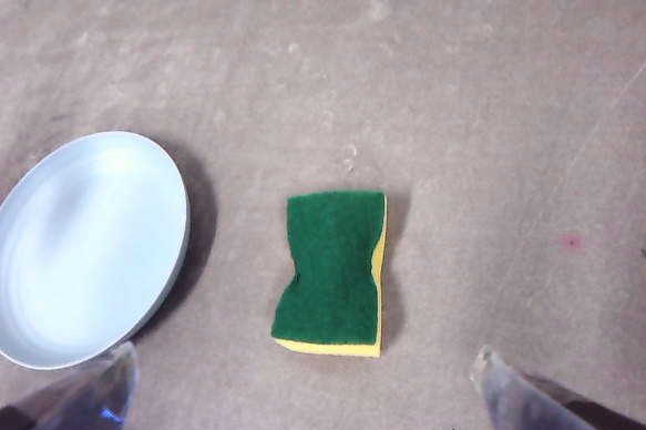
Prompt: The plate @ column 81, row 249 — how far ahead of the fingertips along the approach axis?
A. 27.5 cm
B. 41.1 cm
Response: A

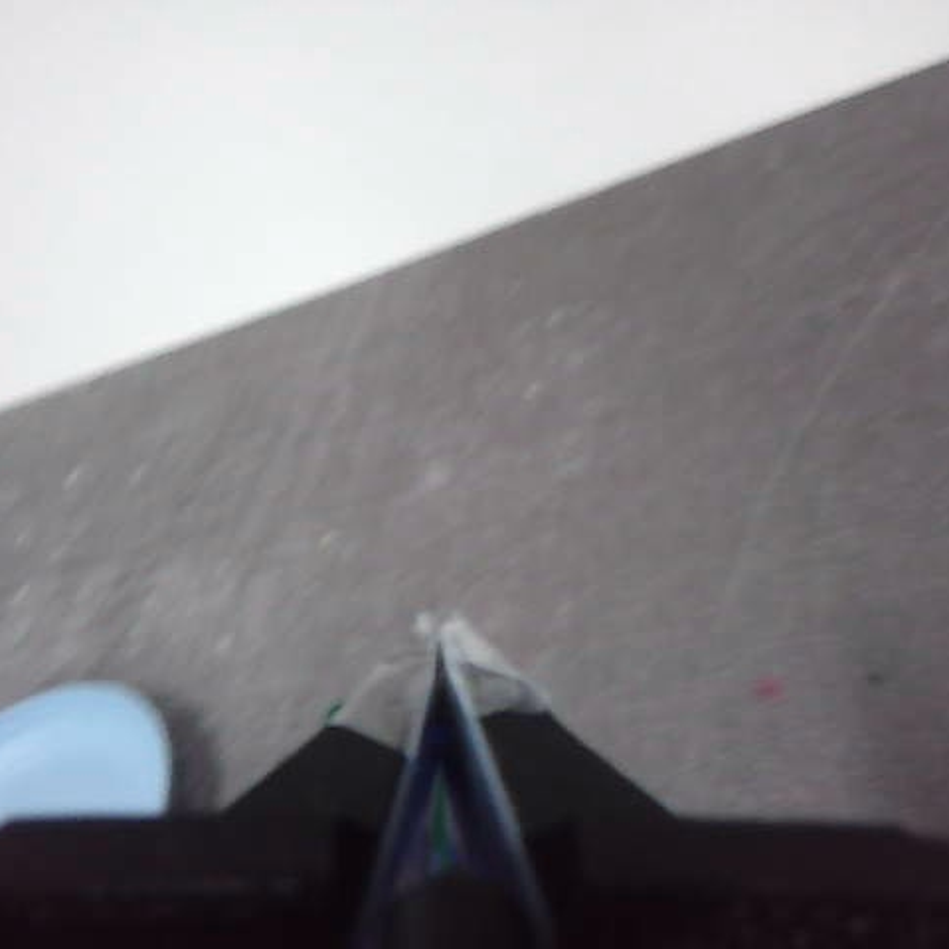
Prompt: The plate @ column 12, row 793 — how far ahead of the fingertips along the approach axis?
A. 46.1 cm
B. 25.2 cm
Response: B

